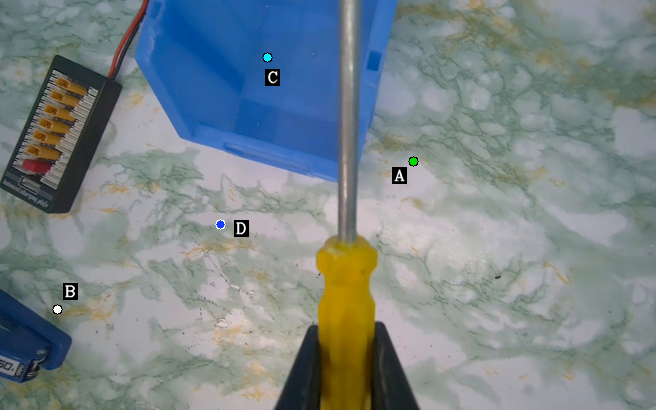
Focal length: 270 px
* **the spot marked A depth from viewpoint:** 10.4 in.
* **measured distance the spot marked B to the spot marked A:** 15.9 in.
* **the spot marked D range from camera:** 10.9 in.
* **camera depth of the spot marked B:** 11.4 in.
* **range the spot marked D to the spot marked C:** 6.7 in.
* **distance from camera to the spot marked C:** 10.7 in.
